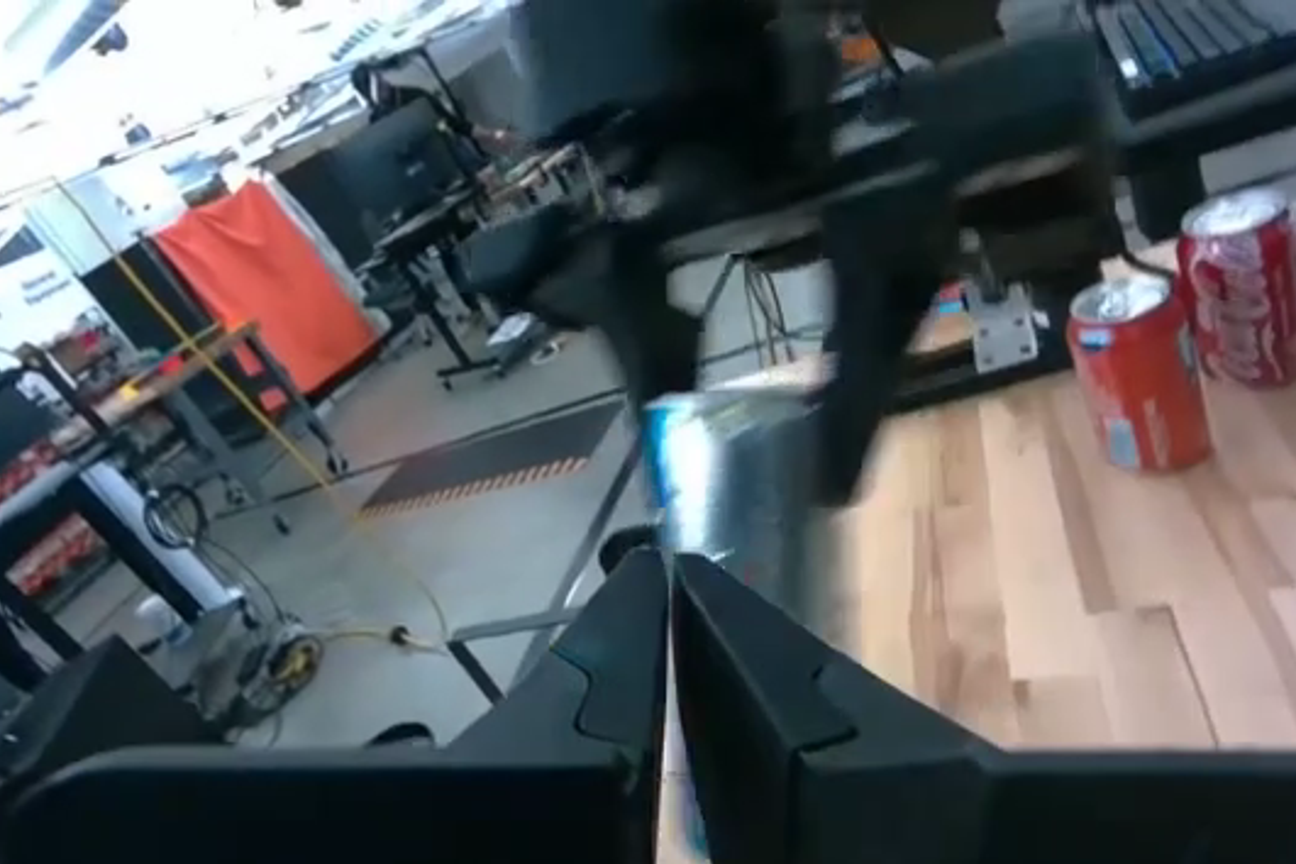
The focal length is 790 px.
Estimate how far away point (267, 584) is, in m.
3.77
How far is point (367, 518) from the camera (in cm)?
386.6
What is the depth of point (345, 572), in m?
3.44
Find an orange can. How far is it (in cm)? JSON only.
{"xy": [1128, 330], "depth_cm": 48.3}
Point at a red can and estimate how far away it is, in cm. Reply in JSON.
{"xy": [1241, 294], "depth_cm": 51.4}
